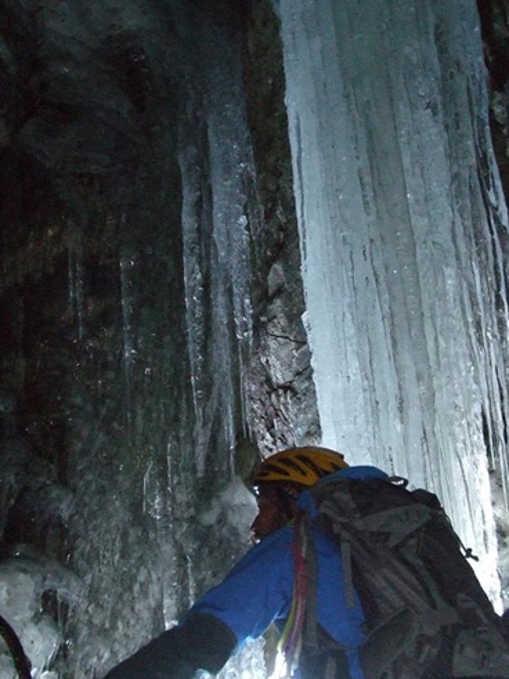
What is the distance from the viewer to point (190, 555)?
476 centimetres

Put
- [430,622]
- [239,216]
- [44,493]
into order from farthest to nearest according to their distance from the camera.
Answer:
[239,216], [44,493], [430,622]

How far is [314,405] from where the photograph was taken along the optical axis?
605 cm

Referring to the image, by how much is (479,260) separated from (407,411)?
0.88m

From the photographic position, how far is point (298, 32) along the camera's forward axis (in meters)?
4.89

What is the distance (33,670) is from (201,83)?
380 cm

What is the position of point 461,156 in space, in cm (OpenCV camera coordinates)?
(109, -96, 465)

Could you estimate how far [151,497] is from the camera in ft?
15.0

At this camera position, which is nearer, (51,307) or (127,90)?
(51,307)

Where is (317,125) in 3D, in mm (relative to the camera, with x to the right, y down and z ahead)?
(342, -1166, 4796)

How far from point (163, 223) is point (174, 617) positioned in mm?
2133

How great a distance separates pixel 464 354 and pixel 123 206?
6.48 ft

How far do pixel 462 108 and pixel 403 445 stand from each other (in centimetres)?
179

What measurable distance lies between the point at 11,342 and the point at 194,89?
7.74ft

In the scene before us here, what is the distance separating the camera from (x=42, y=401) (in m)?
4.15

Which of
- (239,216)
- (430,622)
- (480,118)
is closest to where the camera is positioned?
(430,622)

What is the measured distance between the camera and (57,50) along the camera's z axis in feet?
16.6

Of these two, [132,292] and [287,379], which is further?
[287,379]

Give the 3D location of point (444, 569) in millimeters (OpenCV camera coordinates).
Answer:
(475, 573, 2245)

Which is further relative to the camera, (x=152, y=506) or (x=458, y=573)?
(x=152, y=506)

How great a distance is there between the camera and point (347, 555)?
2.25 meters

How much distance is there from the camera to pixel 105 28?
5439 millimetres

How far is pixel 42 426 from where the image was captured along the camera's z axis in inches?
162
